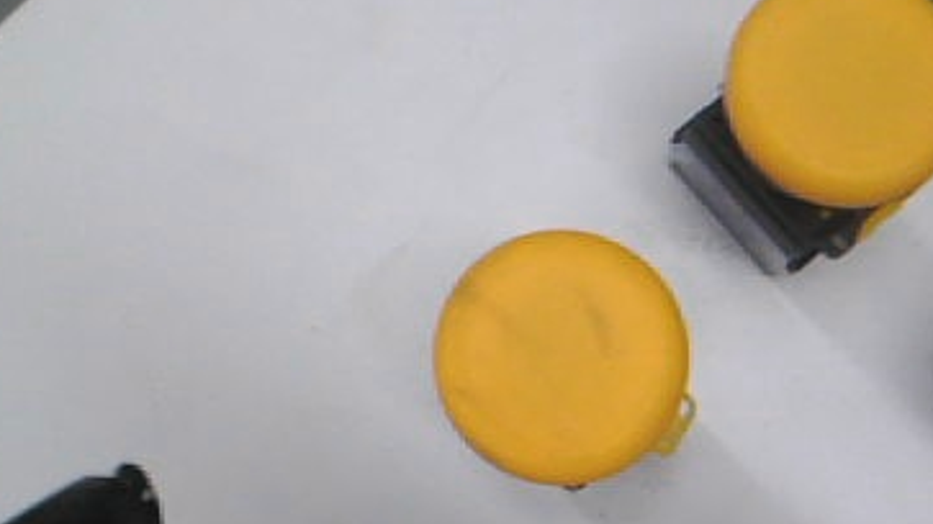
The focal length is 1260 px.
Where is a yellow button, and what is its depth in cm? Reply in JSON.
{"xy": [559, 335], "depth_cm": 18.6}
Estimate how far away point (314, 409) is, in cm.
25.4
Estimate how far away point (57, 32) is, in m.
0.265
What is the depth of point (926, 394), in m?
0.262
